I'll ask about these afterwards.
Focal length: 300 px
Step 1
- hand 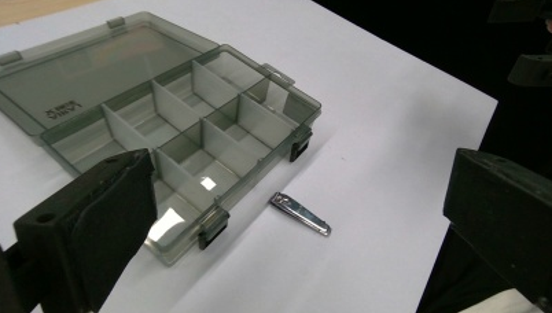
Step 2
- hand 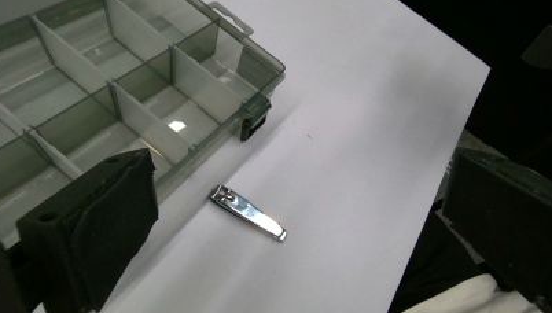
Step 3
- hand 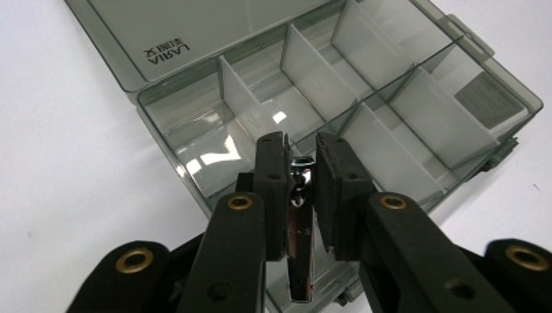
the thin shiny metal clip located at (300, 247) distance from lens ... 95 millimeters
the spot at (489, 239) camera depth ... 181 millimeters
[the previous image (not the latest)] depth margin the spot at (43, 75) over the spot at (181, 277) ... 31 millimeters
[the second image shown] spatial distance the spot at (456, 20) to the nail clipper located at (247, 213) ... 823 millimeters
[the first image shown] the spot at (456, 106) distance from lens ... 418 millimeters
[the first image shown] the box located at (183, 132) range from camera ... 239 millimeters
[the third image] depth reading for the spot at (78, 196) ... 164 millimeters
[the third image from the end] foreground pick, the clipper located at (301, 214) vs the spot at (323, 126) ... the clipper located at (301, 214)
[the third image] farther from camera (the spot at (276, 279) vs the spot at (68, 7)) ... the spot at (68, 7)
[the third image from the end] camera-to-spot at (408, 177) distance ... 315 millimeters
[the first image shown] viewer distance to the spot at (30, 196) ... 226 millimeters
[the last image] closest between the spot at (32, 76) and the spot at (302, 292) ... the spot at (302, 292)
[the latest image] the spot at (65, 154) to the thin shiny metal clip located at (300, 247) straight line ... 153 millimeters
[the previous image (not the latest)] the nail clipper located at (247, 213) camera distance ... 199 millimeters
